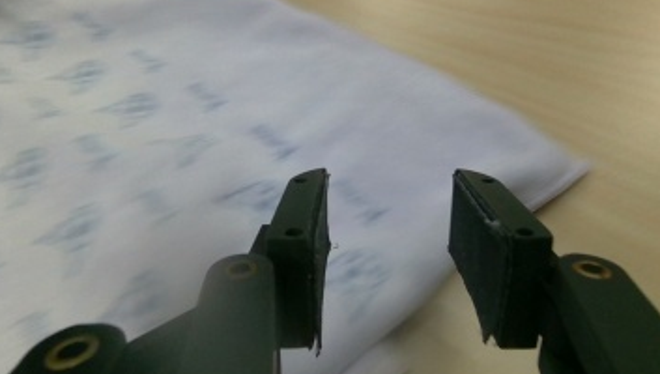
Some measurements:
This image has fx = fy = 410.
The picture puts the spot at pixel (156,156) at a depth of two hundred five millimetres.
The depth of the spot at pixel (515,262) is seventy-one millimetres.
The segment joining the spot at pixel (640,111) and the spot at pixel (487,10) has a length of ninety-nine millimetres.
The camera depth at the spot at pixel (14,176) is two hundred twelve millimetres.
The spot at pixel (215,96) is more remote from the camera than the spot at pixel (406,287) by seventy millimetres.
The depth of the spot at pixel (640,111) is one hundred seventy-five millimetres.
Relative to the camera, the spot at pixel (487,10) sits at a depth of two hundred twenty-six millimetres.
